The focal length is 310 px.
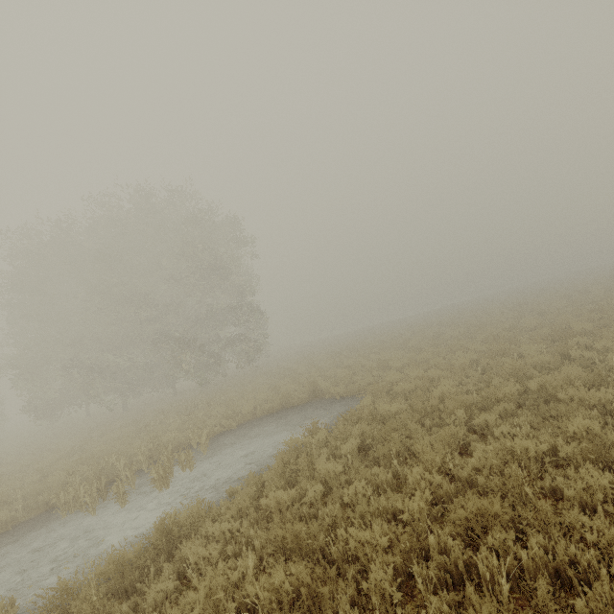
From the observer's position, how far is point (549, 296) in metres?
25.0

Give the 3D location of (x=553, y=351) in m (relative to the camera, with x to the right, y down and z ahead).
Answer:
(8.48, 1.54, 10.58)

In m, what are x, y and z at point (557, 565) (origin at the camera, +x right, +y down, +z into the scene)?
(2.59, 2.67, 3.17)

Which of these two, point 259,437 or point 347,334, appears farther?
point 347,334

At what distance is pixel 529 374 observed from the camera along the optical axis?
336 inches

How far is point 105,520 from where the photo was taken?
7.73 meters

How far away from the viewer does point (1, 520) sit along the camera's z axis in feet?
28.1

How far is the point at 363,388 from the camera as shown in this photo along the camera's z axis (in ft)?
43.2

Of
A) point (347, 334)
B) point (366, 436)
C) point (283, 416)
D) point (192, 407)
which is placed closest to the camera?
point (366, 436)

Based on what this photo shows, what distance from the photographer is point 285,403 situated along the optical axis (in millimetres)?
13844

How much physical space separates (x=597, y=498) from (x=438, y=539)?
203 cm

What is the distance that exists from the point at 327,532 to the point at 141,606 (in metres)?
2.68

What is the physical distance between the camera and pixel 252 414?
46.8 ft

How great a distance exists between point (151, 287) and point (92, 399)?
907 cm

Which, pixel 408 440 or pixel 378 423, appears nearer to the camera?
pixel 408 440

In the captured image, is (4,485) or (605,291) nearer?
(4,485)

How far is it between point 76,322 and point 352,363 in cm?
2210

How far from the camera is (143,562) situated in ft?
16.8

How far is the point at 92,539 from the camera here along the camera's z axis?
6.98 meters

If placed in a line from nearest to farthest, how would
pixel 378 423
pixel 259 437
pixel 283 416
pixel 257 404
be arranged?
pixel 378 423 → pixel 259 437 → pixel 283 416 → pixel 257 404

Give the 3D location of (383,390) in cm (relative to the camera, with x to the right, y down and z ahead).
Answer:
(267, 294, 1075)

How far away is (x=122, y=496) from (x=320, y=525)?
20.0 ft
